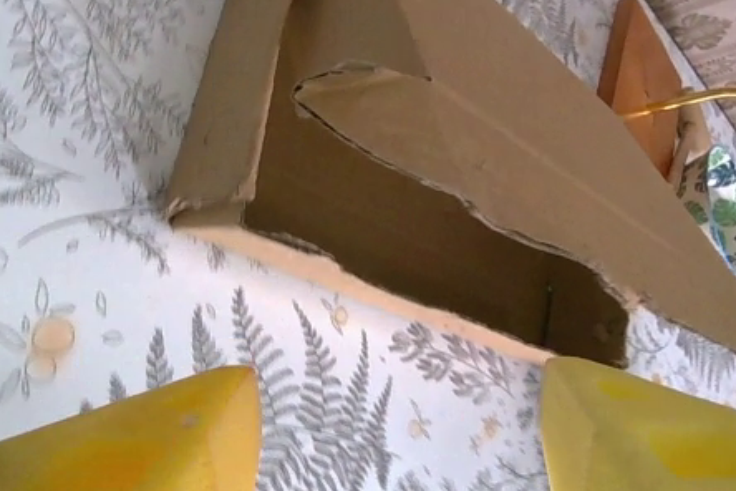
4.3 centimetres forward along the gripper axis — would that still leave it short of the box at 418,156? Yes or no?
yes

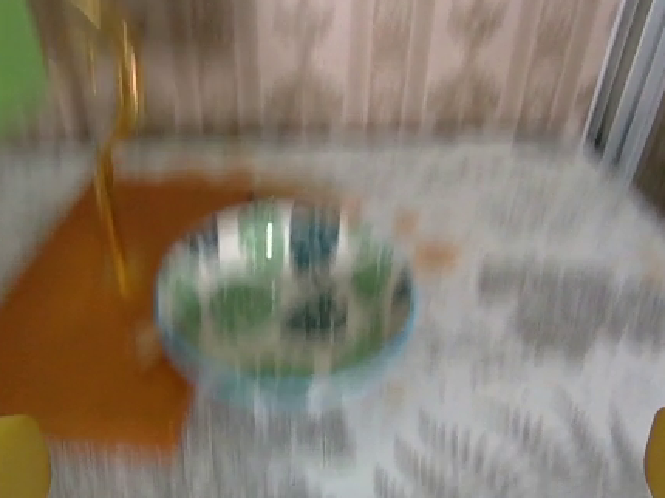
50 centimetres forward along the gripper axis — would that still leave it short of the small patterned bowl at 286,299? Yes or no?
no

